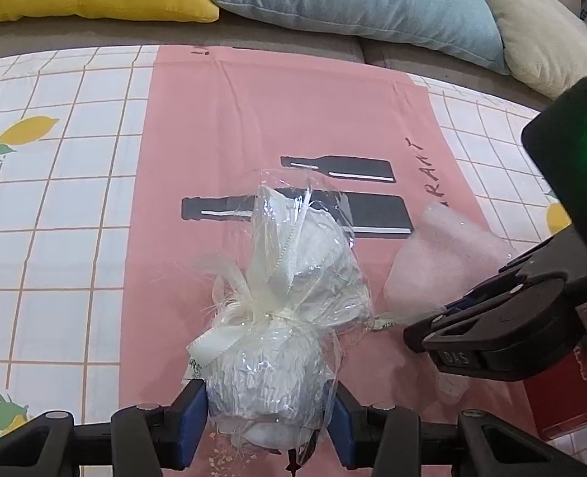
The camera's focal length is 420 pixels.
How far back from the lens is the spot at (82, 261)?
Options: 45 centimetres | 24 centimetres
Answer:
24 centimetres
The spot at (173, 264) — depth?
Options: 14 centimetres | 25 centimetres
Answer:
25 centimetres
What's the range from the camera to the spot at (312, 372)?
Options: 20 centimetres | 13 centimetres
Answer:
13 centimetres
distance from camera to the spot at (292, 363)?
Options: 13 centimetres | 22 centimetres
Answer:
13 centimetres
Give the depth of the spot at (493, 66) relative to the camera.
Options: 8 centimetres | 29 centimetres | 15 centimetres | 53 centimetres
Answer:
53 centimetres
Which is nearer in depth, the spot at (16, 137) or the spot at (555, 289)?
Options: the spot at (16, 137) | the spot at (555, 289)
Answer:
the spot at (555, 289)
